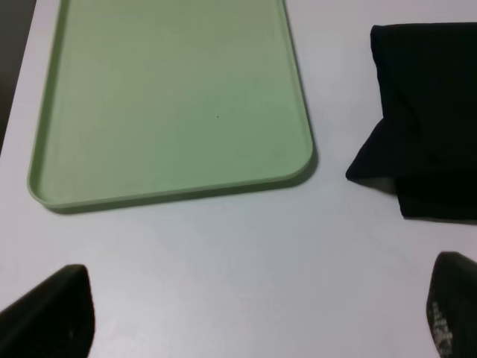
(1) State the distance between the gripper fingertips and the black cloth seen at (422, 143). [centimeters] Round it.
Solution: Close to 30 centimeters.
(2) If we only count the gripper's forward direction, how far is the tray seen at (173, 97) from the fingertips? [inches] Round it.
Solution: 14 inches ahead.
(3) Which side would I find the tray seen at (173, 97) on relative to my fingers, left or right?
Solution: The answer is left.
